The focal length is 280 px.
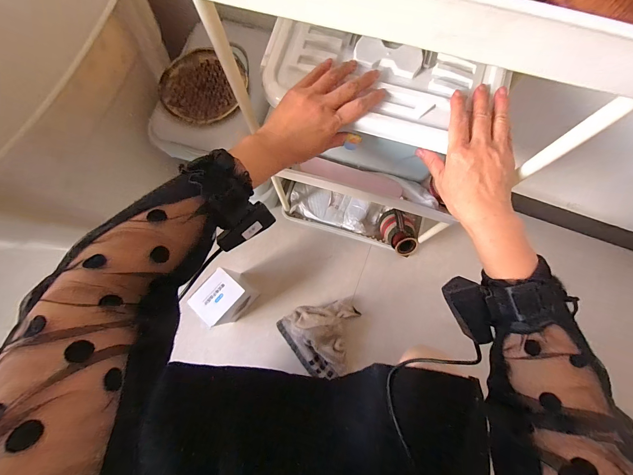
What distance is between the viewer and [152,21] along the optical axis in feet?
1.470

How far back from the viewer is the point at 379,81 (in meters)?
0.339

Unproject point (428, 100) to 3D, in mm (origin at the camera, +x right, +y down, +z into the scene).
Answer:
(132, -162, 336)

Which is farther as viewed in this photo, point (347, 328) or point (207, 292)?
point (347, 328)

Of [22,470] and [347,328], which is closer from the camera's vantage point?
[22,470]

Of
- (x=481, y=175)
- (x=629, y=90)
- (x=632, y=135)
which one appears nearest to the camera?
(x=629, y=90)

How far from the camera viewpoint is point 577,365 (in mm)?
262

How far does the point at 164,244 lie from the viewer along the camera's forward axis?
24.6 centimetres

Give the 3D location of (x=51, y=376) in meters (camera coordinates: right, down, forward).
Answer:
(-0.165, 0.086, 0.177)

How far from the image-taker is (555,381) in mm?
262

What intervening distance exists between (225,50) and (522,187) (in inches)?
30.97

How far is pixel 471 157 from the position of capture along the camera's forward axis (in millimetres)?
298

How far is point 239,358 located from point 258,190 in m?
0.425

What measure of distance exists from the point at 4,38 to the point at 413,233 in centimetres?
68.3

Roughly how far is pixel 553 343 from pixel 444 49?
0.272m

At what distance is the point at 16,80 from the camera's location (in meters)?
0.300

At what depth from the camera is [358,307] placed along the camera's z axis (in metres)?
0.748

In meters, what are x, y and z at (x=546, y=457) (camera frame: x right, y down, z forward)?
(0.191, 0.183, 0.235)

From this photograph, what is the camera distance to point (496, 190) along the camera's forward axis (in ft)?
0.962

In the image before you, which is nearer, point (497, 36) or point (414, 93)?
point (497, 36)

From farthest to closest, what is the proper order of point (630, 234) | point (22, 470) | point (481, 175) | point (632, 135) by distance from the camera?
point (630, 234), point (632, 135), point (481, 175), point (22, 470)

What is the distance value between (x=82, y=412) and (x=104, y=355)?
3.5cm

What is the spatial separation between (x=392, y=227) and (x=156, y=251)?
0.540m
